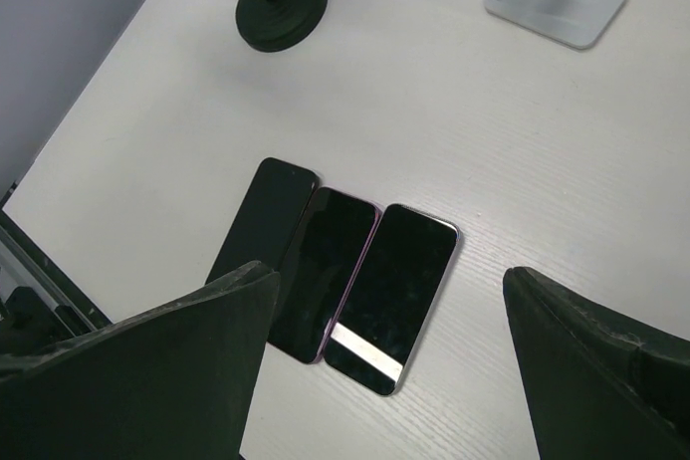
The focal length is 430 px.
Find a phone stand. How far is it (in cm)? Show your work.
Location: (568, 11)
Edge pixels: (496, 15), (614, 15)
Apparent size = 614 − 496 = 118 px
Real size ≈ 9.9 cm
Depth = focal length × real size / apparent size = 430 × 9.9 / 118 = 36.1 cm
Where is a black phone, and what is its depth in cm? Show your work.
Location: (321, 261)
Edge pixels: (284, 350), (349, 196)
Apparent size = √((349 − 284)² + (350 − 196)²) = 167 px
Real size ≈ 14.3 cm
Depth = focal length × real size / apparent size = 430 × 14.3 / 167 = 36.8 cm
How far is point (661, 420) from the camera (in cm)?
6.2
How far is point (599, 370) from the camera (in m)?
0.081
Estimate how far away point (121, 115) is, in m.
0.526
